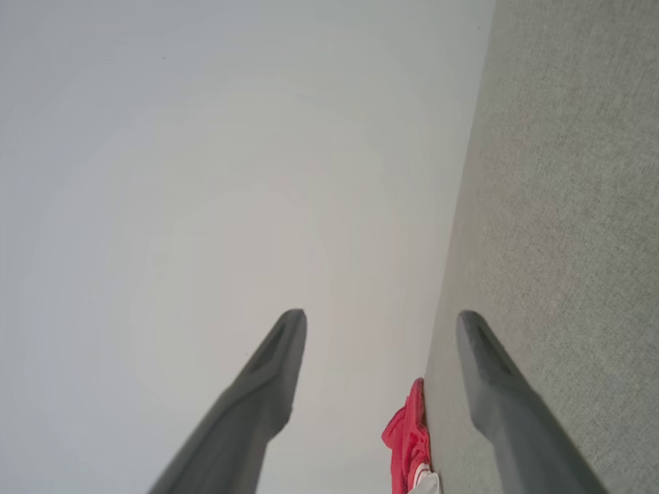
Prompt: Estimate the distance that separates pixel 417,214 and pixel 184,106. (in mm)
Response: 373 mm

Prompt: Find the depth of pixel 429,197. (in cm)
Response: 60.5 cm

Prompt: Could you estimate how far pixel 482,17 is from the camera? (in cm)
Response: 48.8 cm

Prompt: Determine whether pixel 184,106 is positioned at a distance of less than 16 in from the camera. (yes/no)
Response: No

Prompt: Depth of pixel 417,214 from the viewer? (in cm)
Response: 61.8 cm

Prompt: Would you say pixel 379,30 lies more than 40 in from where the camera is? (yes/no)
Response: No

